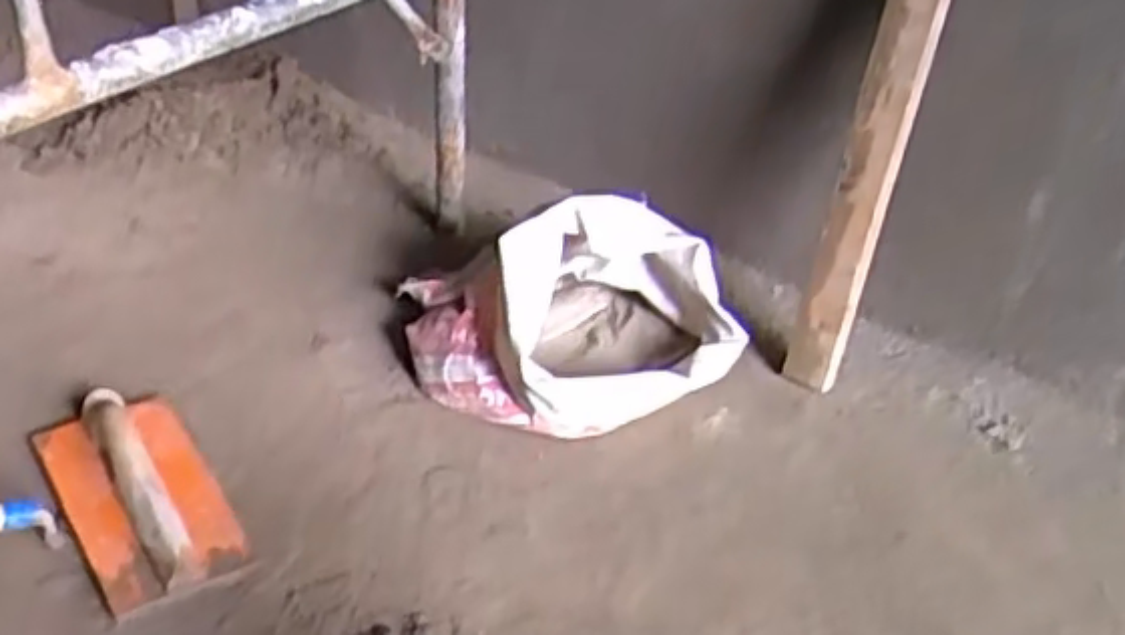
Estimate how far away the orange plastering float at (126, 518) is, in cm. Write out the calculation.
Edges: (92, 389), (188, 592)
Physical size ≈ 25.5 cm
Size in the image = √((188 - 92)² + (592 - 389)²) = 225 px
Focal length ≈ 1150 px
Depth = focal length × physical size / size in the image = 1150 × 25.5 / 225 = 130.3 cm
